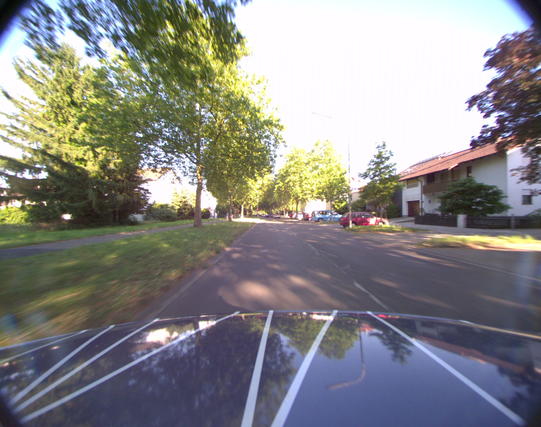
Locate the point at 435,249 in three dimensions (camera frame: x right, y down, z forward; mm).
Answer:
(6259, 1307, 7251)

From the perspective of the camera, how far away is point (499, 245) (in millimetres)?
7408

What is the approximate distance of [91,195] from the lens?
1866cm

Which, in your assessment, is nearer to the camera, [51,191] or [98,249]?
[98,249]

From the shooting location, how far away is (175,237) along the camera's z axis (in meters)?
10.9

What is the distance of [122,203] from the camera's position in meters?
20.5

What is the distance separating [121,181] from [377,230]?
29.3 meters

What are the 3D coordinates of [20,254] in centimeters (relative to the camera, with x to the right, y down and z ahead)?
(-941, 147, 712)

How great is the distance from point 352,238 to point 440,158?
24373 mm

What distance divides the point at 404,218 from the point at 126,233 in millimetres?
29857

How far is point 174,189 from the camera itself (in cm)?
4737

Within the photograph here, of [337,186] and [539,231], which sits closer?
[539,231]

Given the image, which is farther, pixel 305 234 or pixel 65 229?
pixel 65 229

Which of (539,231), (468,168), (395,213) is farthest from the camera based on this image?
(395,213)

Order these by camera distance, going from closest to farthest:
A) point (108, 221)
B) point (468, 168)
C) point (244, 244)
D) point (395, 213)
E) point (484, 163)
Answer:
point (244, 244), point (484, 163), point (468, 168), point (108, 221), point (395, 213)

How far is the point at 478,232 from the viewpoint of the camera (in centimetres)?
1216

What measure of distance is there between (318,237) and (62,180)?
2370 centimetres

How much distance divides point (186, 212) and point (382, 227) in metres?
47.2

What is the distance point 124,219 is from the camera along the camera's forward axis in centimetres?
2637

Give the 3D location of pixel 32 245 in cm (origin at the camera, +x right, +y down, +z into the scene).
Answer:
(-1093, 139, 868)

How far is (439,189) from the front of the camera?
20313mm

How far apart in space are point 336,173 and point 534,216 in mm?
16917

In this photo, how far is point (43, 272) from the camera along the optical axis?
4.73 meters
